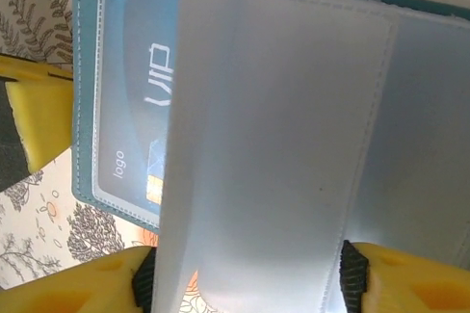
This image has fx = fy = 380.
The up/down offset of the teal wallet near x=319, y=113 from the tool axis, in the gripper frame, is 0.038 m up.
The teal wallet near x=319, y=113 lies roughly 0.041 m from the fingertips.
